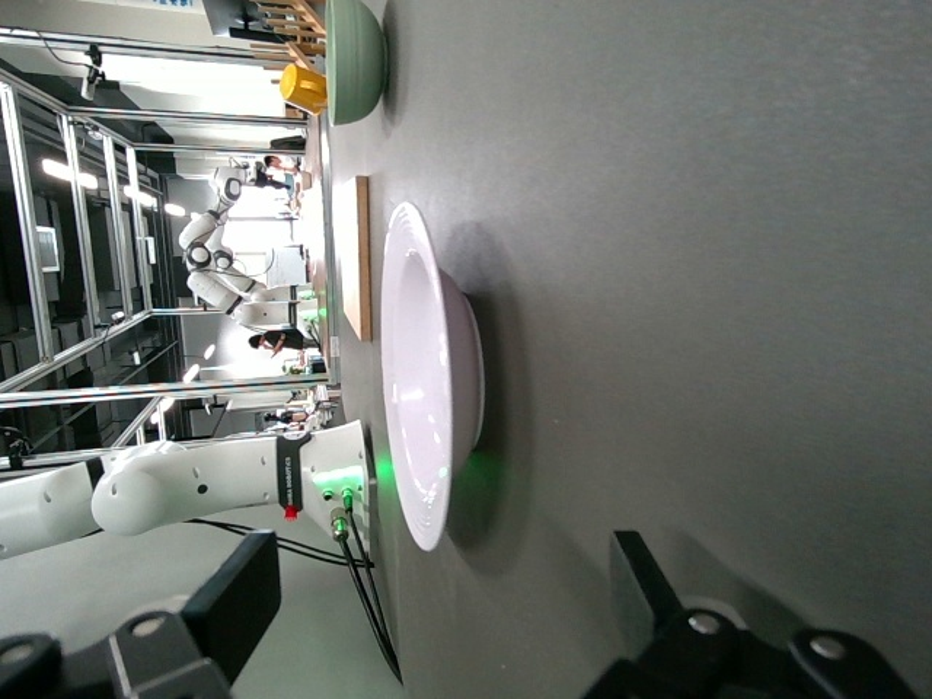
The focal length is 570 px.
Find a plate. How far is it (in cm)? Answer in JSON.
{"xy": [431, 389], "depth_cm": 38.8}
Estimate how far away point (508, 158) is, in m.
0.271
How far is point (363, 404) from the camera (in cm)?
100.2
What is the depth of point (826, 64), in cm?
10.9
